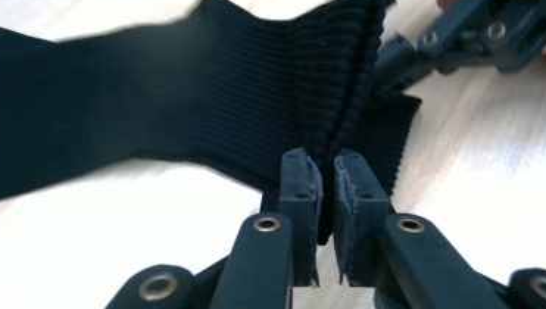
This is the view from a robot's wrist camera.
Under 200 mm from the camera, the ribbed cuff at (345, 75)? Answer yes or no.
yes

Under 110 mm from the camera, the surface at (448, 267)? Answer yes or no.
yes

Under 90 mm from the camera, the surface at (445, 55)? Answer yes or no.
no

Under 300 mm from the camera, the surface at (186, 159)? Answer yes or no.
yes

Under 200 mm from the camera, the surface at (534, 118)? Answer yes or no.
yes

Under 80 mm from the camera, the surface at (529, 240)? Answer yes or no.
no

